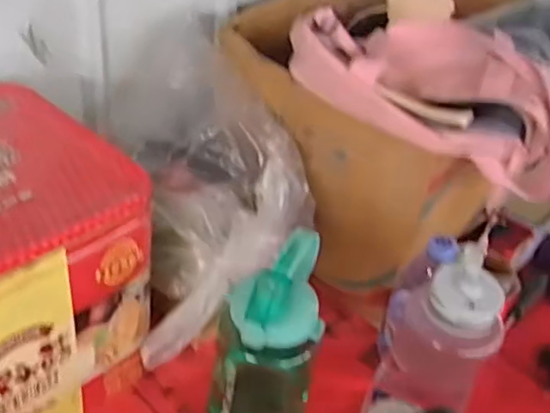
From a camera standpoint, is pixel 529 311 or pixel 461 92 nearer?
pixel 461 92

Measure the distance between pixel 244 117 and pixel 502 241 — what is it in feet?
1.416

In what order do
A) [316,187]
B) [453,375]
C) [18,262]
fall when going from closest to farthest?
1. [18,262]
2. [453,375]
3. [316,187]

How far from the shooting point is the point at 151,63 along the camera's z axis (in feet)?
2.885

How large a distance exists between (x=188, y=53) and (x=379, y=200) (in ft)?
1.138

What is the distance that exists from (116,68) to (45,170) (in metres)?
0.297

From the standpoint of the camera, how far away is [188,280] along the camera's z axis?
737 millimetres

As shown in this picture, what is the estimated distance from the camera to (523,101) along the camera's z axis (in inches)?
28.02

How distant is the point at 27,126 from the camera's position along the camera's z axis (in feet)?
2.151

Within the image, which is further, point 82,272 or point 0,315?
point 82,272

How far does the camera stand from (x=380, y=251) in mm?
811

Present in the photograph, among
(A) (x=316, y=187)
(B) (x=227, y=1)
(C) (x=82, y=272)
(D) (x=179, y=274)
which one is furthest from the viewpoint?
(B) (x=227, y=1)

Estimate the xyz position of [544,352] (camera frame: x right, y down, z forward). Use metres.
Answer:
(0.374, 0.206, 0.890)

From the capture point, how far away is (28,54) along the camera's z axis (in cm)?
76.2

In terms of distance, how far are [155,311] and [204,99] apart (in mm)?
350

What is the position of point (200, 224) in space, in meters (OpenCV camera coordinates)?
(-0.086, 0.021, 0.701)

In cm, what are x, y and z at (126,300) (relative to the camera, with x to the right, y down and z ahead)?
(-15.7, 10.0, 63.8)

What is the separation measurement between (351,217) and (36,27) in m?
0.456

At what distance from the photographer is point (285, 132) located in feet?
2.620

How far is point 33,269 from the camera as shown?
508 millimetres

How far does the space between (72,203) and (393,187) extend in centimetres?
39.0

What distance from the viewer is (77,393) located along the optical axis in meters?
0.648

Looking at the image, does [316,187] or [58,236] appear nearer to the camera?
[58,236]
